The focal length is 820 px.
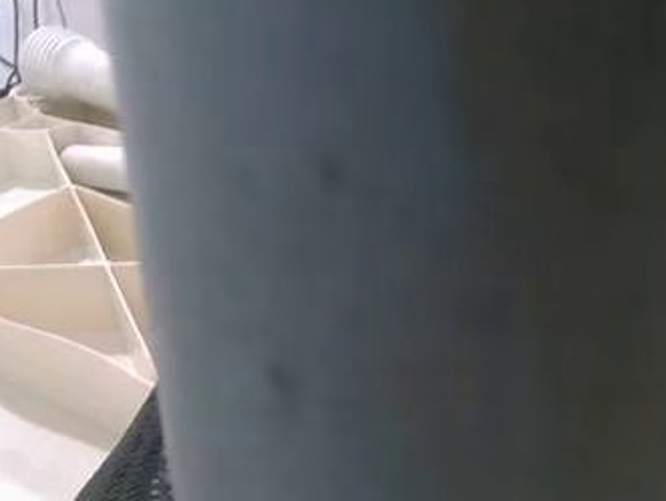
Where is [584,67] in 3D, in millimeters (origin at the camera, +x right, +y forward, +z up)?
(14, 44, 10)

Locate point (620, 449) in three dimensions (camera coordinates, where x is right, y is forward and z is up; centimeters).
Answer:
(1.8, 5.2, -1.3)

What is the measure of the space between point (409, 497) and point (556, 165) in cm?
2.5

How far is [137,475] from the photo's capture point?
0.069m

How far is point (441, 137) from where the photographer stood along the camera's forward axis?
0.155 ft

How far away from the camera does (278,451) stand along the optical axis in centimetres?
5.7

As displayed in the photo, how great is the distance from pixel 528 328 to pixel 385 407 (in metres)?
0.011

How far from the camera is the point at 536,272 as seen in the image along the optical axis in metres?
0.049

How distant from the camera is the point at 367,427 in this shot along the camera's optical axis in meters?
0.054

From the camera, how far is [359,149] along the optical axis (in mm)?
49

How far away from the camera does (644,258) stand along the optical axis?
4.7 centimetres

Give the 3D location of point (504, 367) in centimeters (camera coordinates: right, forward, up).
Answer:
(1.1, 5.1, -0.7)

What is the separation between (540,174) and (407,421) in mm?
18

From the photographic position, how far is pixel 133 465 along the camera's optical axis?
7.0 centimetres

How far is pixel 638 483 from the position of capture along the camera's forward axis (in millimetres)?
53

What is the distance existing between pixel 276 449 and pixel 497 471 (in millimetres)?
15

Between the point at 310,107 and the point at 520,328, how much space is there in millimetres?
18

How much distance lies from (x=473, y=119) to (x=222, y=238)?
0.019 m
